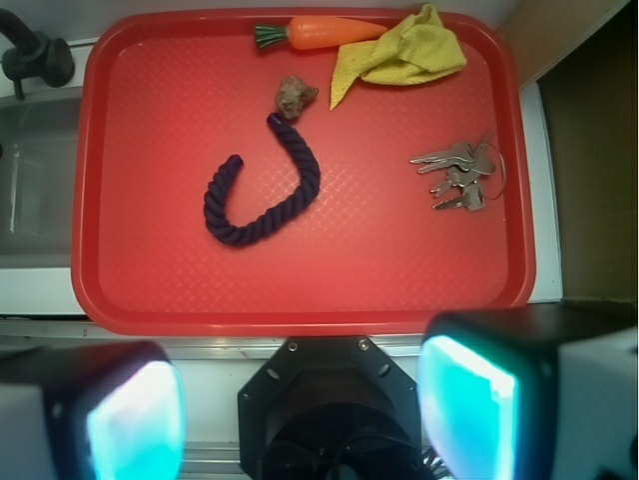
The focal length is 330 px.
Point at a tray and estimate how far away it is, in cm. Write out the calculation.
Position in the image: (299, 291)
Opposite edges: (76, 173), (527, 170)
Apparent size = sqrt((527 - 76)**2 + (173 - 170)**2) = 451 px
Physical size ~ 41.0 cm
Depth = focal length * physical size / apparent size = 330 * 41.0 / 451 = 30.0 cm
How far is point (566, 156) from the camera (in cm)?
29.7
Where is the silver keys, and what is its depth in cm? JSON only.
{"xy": [458, 176], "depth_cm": 30.3}
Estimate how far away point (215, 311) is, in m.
0.29
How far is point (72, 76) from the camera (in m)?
0.31
